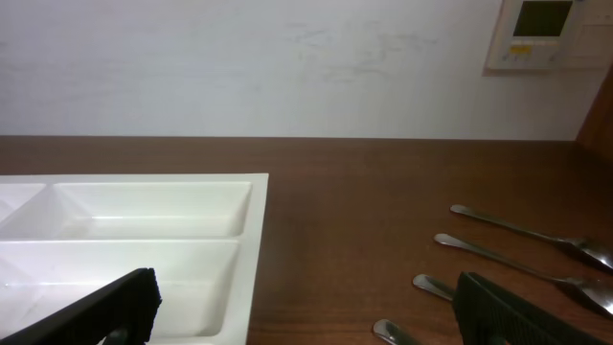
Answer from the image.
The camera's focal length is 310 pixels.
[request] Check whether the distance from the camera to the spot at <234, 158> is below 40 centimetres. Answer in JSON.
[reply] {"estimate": false}
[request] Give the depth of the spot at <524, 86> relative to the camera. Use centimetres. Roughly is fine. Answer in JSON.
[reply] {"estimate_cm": 58}
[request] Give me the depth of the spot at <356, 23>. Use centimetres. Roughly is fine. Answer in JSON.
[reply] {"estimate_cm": 54}
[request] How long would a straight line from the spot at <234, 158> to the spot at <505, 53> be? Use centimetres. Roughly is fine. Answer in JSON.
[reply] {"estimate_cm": 52}
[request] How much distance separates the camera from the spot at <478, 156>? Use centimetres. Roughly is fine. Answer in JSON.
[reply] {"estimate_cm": 56}
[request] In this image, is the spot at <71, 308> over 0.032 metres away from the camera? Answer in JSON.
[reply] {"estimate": true}
